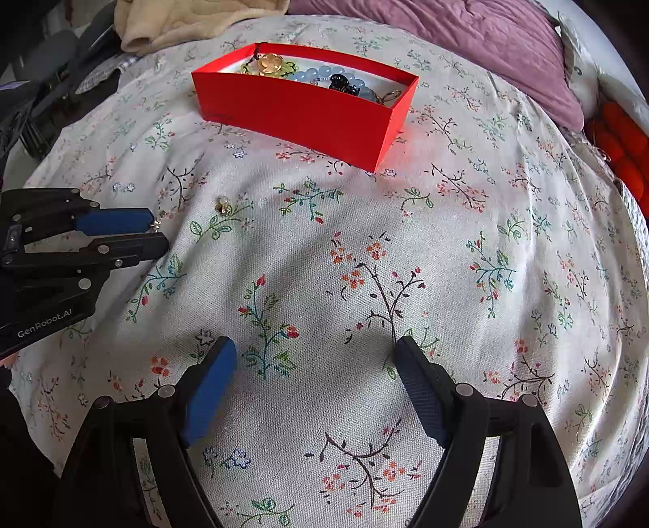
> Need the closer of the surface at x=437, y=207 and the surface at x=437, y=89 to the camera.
the surface at x=437, y=207
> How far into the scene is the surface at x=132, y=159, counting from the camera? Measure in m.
0.162 m
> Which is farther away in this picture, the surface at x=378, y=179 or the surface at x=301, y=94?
the surface at x=378, y=179
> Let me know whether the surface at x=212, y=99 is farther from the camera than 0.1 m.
yes
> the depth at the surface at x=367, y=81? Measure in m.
0.167 m
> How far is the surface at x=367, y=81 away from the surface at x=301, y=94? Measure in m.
0.079 m
